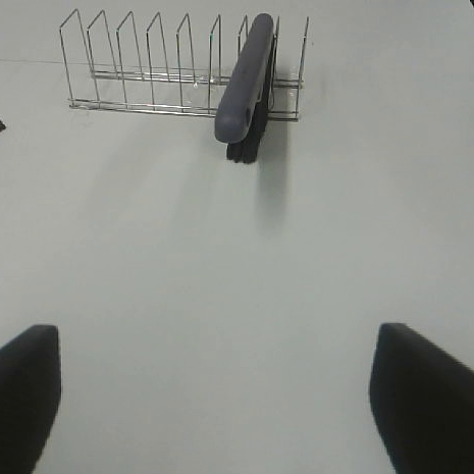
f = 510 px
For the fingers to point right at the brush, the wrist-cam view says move up.
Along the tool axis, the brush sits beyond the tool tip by 371 mm.
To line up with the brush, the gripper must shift right.
